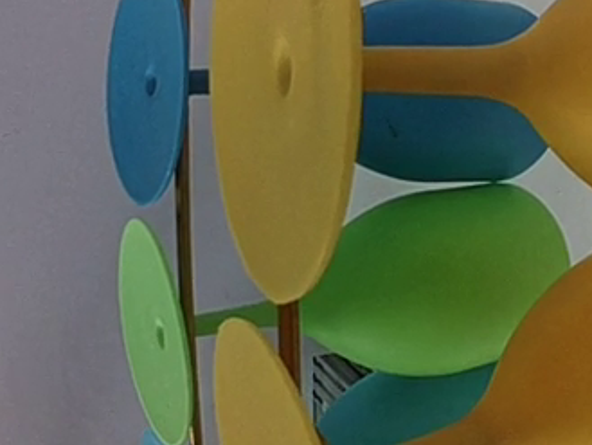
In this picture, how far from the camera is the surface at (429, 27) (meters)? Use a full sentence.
The surface at (429, 27) lies at roughly 0.22 meters from the camera.

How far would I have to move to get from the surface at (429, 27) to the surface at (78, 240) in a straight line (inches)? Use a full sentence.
Measured point to point, the surface at (429, 27) and the surface at (78, 240) are 24 inches apart.

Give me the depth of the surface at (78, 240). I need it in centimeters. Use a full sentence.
The surface at (78, 240) is at a depth of 74 centimeters.

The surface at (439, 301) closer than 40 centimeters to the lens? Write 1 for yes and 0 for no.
1

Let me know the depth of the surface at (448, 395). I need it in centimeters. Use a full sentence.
Seen from the camera, the surface at (448, 395) lies at a depth of 26 centimeters.

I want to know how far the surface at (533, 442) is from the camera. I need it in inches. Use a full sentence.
Seen from the camera, the surface at (533, 442) lies at a depth of 5 inches.

